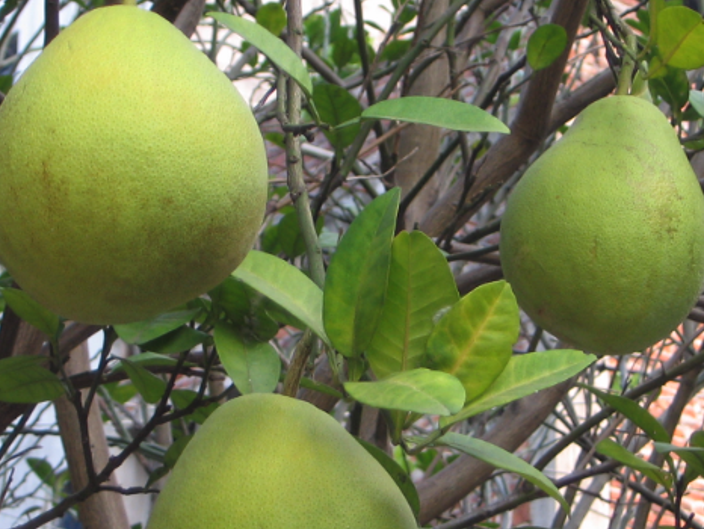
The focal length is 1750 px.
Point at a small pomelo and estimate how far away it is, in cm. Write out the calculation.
Position in the image: (123, 173)
Edges: (104, 321), (141, 9)
Size in the image = √((141 − 104)² + (321 − 9)²) = 314 px
Actual size ≈ 15.7 cm
Depth = focal length × actual size / size in the image = 1750 × 15.7 / 314 = 87.5 cm
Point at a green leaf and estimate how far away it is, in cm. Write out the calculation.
Position in the image: (360, 275)
Edges: (340, 351), (390, 189)
Size in the image = √((390 − 340)² + (351 − 189)²) = 170 px
Actual size ≈ 9.2 cm
Depth = focal length × actual size / size in the image = 1750 × 9.2 / 170 = 94.7 cm
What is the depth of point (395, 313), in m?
0.966
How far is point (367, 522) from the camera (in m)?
0.898
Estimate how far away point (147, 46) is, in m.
0.898
